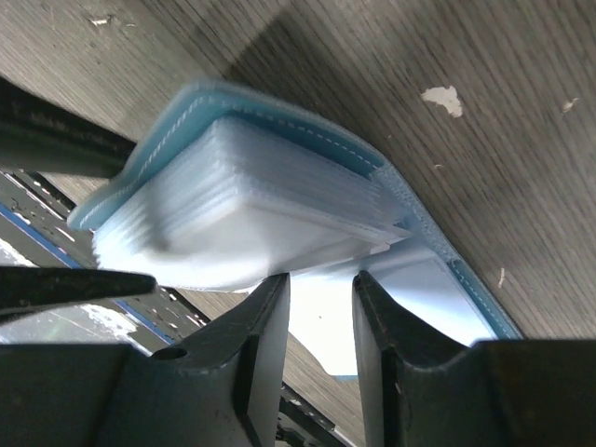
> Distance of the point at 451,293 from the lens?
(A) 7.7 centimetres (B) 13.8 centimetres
B
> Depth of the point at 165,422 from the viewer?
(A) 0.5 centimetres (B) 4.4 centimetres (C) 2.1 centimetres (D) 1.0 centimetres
B
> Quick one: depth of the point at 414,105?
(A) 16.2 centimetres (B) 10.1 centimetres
B
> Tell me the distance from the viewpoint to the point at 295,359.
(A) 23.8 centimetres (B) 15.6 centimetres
A
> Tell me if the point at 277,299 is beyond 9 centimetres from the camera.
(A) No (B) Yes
B
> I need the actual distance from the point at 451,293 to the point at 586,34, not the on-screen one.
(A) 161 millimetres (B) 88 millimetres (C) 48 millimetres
B
